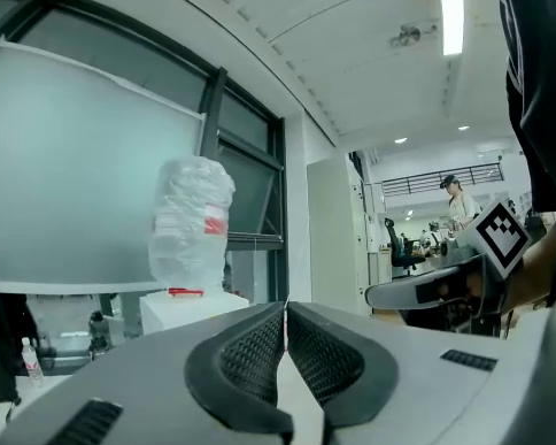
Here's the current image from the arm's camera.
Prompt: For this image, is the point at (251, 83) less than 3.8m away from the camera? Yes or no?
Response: yes

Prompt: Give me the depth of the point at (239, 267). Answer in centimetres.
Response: ~166.9cm

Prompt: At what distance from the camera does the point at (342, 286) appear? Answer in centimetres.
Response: ~151.9cm

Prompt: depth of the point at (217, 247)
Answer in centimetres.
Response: ~64.9cm

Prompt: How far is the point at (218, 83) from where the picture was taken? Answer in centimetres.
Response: ~143.6cm

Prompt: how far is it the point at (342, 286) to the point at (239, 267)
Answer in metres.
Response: ~1.017m

